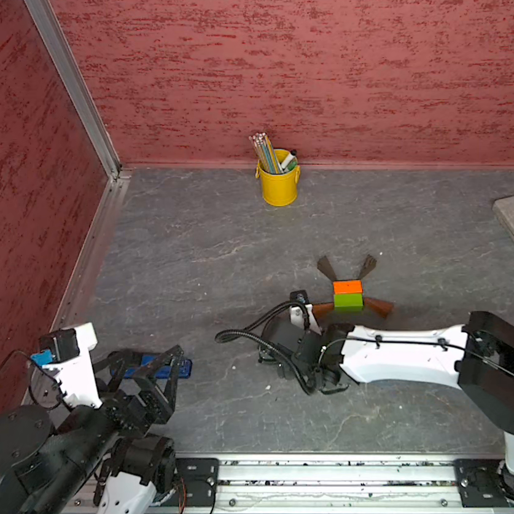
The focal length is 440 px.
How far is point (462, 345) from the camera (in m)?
0.498
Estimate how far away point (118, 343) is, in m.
0.916
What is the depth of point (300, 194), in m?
1.173
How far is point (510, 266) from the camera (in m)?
1.039
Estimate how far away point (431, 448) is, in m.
0.797
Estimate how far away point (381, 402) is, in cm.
84.4
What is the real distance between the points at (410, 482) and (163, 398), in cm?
50.2
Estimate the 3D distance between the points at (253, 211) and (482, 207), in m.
0.591
